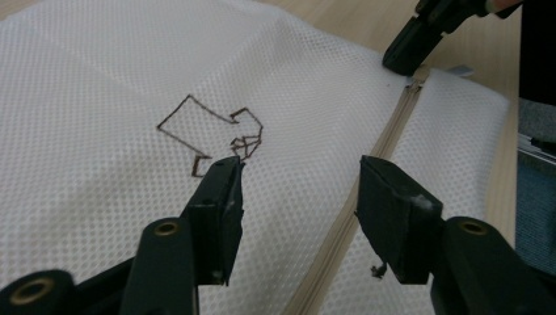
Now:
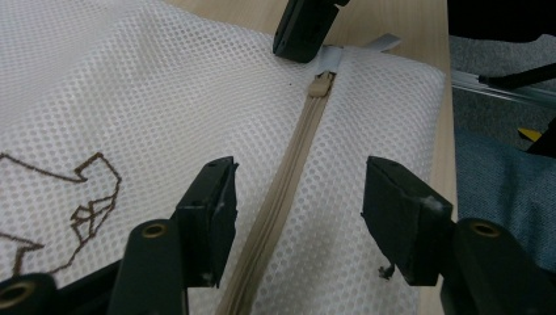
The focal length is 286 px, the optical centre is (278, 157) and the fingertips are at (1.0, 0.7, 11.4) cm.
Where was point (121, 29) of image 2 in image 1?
[263, 29]
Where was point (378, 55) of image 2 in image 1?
[456, 78]
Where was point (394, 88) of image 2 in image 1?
[467, 104]
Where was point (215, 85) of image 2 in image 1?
[328, 79]
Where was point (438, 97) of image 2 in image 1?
[501, 117]
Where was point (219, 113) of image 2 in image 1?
[331, 98]
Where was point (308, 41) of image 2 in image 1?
[415, 57]
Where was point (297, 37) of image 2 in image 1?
[405, 53]
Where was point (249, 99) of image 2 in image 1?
[354, 93]
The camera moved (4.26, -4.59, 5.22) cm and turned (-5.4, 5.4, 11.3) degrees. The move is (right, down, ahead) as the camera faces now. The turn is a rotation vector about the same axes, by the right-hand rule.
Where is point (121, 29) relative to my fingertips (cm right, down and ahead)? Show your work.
In image 1: (263, 29)
Lens distortion: small
With the camera's turn undone = (263, 29) rotated by (5.4, -5.4, -11.3) degrees = (205, 2)
Parallax in x = 205 − 121 = 84 px
Pixels from centre = 205 − 278 = -73 px
Depth = (focal length × move right − pixels from centre × move ahead) ÷ parallax = (286 × 4.26 − (-73) × 5.22) ÷ 84 = (1218.36 − (-381.06)) ÷ 84 = 1599.42 ÷ 84 = 19.0 cm
Right of the camera = (x − centre x) × depth ÷ focal length = (121 − 278) × 19.0 ÷ 286 = -10.4 cm
Down from the camera = (y − centre y) × depth ÷ focal length = (29 − 157) × 19.0 ÷ 286 = -8.5 cm
From the fingertips = (right, down, depth) − fingertips = (-10.4, -8.5, 19.0) − (1.0, 0.7, 11.4) = (-11.4, -9.2, 7.6) cm
Between the fingers? no
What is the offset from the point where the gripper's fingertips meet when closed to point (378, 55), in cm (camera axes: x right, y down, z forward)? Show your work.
In image 1: (456, 78)
Lens distortion: small
With the camera's turn undone = (456, 78) rotated by (5.4, -5.4, -11.3) degrees = (405, 22)
Parallax in y = 22 − 55 = -33 px
Pixels from centre = 22 − 157 = -135 px
Depth = (focal length × move down − pixels from centre × move ahead) ÷ parallax = (286 × (-4.59) − (-135) × 5.22) ÷ (-33) = (-1312.74 − (-704.7)) ÷ (-33) = -608.04 ÷ (-33) = 18.4 cm
Right of the camera = (x − centre x) × depth ÷ focal length = (378 − 278) × 18.4 ÷ 286 = 6.4 cm
Down from the camera = (y − centre y) × depth ÷ focal length = (55 − 157) × 18.4 ÷ 286 = -6.6 cm
From the fingertips = (right, down, depth) − fingertips = (6.4, -6.6, 18.4) − (1.0, 0.7, 11.4) = (5.4, -7.3, 7.0) cm
Between the fingers? no
